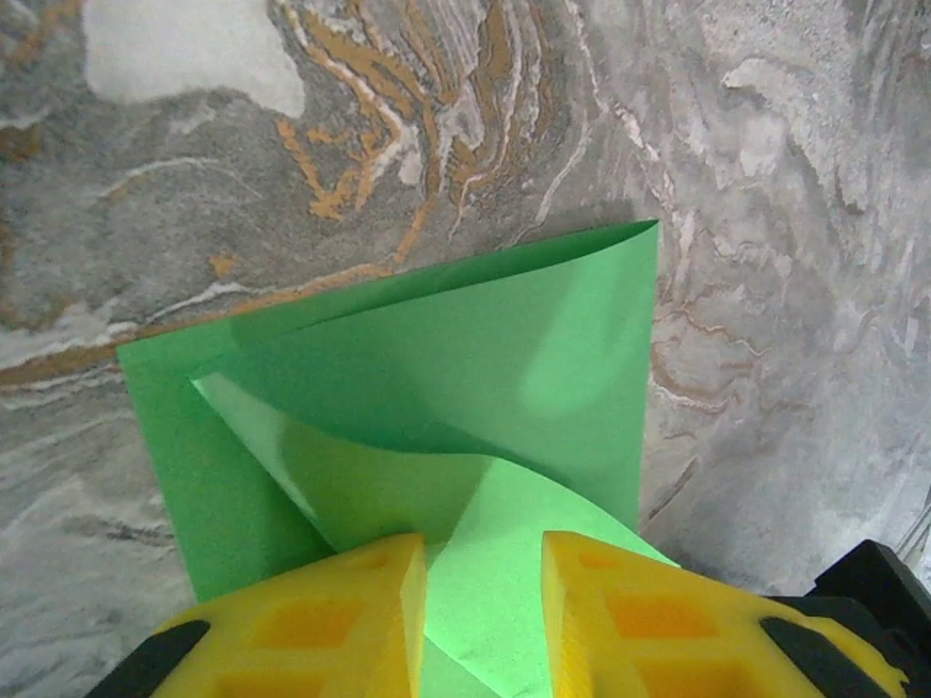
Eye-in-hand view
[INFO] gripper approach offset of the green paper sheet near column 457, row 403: 0.01 m.
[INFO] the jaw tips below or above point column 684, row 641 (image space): Above.
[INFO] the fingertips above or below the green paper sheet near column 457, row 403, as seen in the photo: Below.
